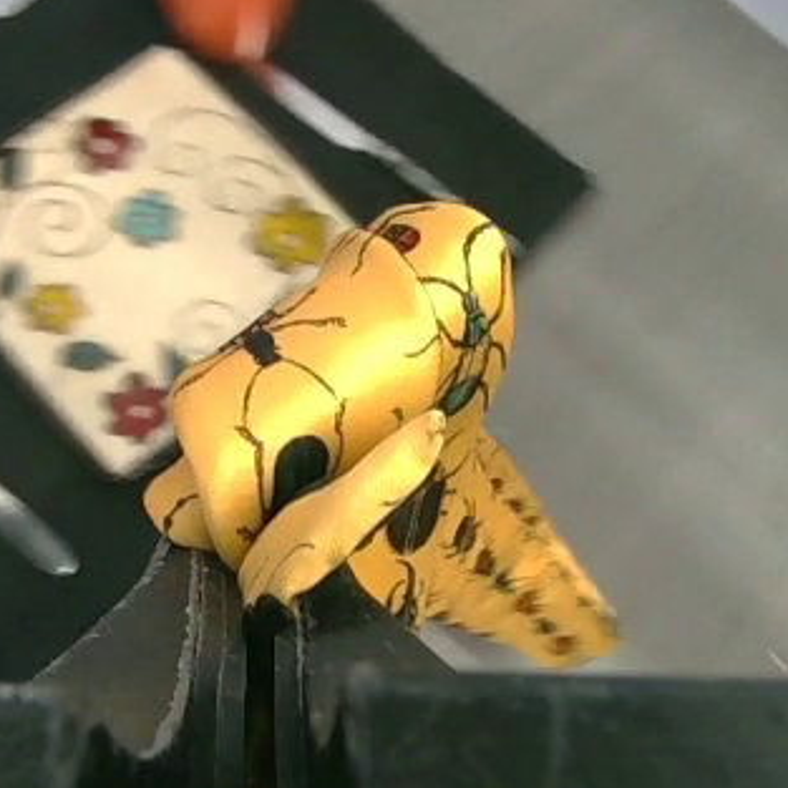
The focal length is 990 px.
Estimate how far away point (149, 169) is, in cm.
60.0
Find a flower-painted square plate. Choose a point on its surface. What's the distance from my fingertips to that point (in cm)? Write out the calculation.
Where the fingertips would meet: pixel (254, 522), depth ≈ 14.9 cm
Flower-painted square plate: pixel (132, 230), depth ≈ 58.5 cm
Ahead = object depth - fingertip depth = 58.5 - 14.9 = 43.6 cm
Right of the fingertips ≈ -8.2 cm
Down from the fingertips ≈ -11.9 cm
Total distance = √(ahead² + right² + down²) = √(43.6² + (-8.2)² + (-11.9)²) = 45.9 cm
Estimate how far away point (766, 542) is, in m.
0.563
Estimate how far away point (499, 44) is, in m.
0.677
